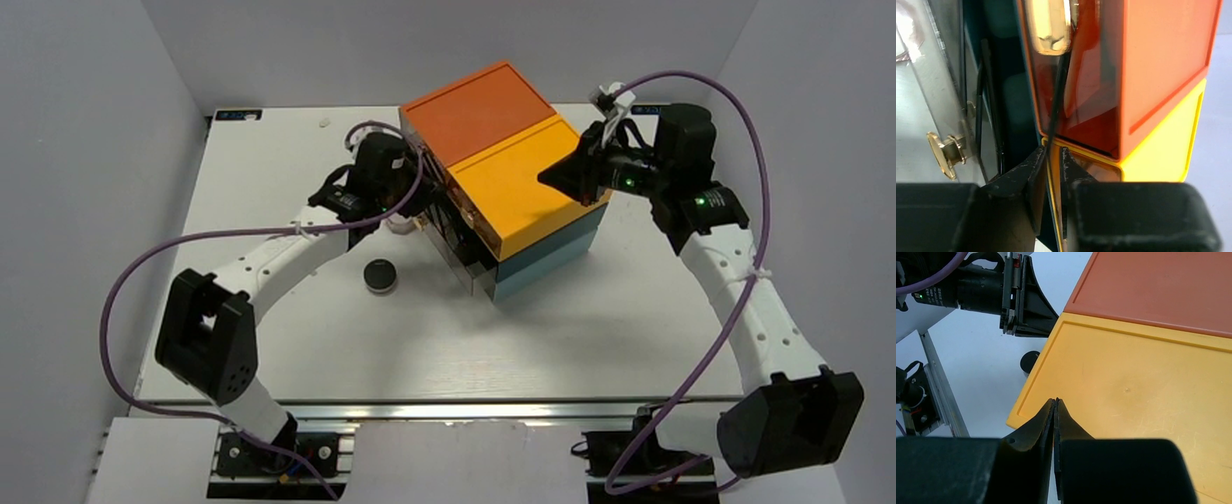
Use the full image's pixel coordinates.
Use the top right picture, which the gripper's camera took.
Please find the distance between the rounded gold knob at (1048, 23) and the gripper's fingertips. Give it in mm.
84 millimeters
